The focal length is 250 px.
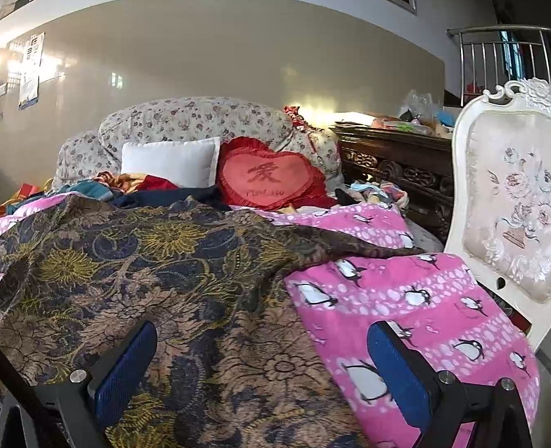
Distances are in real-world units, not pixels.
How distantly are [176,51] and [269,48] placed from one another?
0.512 metres

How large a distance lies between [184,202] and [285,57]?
1.216 metres

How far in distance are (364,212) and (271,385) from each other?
0.561 m

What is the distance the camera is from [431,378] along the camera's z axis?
0.202ft

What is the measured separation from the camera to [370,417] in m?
0.132

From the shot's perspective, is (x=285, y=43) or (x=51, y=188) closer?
(x=51, y=188)

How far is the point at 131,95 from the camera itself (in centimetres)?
107.0

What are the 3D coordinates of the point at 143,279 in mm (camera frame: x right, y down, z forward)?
(-166, 67, 283)

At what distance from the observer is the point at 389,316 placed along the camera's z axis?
0.969 ft

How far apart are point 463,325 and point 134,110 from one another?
127.5cm

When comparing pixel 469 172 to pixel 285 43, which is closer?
pixel 469 172

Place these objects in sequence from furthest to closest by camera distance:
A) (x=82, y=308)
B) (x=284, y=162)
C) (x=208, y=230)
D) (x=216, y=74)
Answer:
(x=216, y=74), (x=284, y=162), (x=208, y=230), (x=82, y=308)

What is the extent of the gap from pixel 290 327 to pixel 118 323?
0.583ft

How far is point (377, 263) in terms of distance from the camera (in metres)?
0.395

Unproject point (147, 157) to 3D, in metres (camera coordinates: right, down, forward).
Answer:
(-0.479, -0.260, 0.850)

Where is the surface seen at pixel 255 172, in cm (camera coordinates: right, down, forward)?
(-7.2, -19.2, 92.9)

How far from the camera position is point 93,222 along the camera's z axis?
0.357 m

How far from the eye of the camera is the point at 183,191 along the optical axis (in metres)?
0.575

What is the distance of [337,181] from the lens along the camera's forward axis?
116.4 centimetres

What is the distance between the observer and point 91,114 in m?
1.028

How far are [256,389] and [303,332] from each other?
6.8 cm

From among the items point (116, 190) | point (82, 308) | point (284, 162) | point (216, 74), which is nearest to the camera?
point (82, 308)

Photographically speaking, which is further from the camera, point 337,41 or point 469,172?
point 337,41
